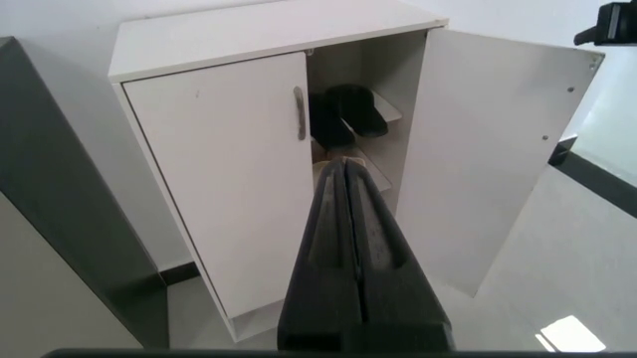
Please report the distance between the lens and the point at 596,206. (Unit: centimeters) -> Approx. 127.3 cm.
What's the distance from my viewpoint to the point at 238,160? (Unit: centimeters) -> Approx. 54.3 cm.
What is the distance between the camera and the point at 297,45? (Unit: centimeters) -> Approx. 45.9 cm.
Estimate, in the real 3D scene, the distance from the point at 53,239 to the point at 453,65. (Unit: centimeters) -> Approx. 73.6 cm.
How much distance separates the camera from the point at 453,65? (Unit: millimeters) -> Approx. 571 mm.
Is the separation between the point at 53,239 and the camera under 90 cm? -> Yes.
